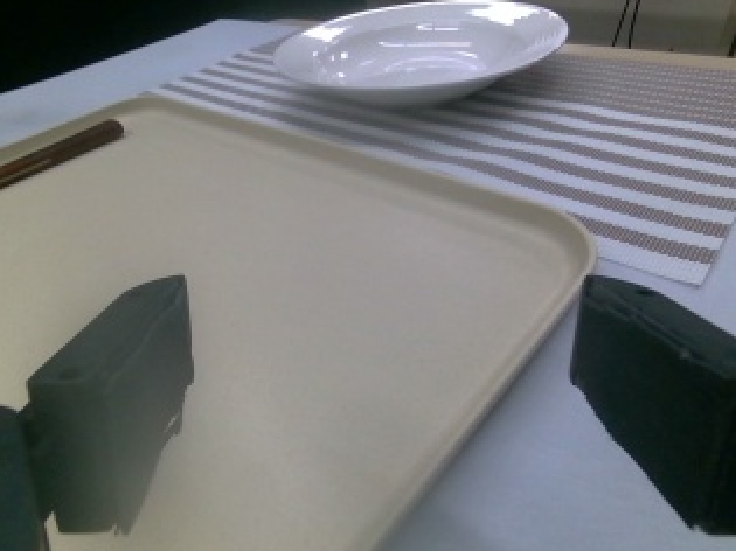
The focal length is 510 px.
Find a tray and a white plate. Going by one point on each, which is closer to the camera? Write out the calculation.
Tray: at (386, 279), depth ≈ 21.1 cm
White plate: at (417, 54), depth ≈ 41.9 cm
Compare the depths: 21.1 < 41.9
Closer: tray
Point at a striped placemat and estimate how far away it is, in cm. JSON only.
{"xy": [629, 141], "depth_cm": 28.2}
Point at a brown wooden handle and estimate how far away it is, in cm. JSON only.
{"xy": [101, 134], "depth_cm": 36.6}
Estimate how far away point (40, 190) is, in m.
0.325
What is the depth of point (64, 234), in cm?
27.7
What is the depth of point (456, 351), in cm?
17.6
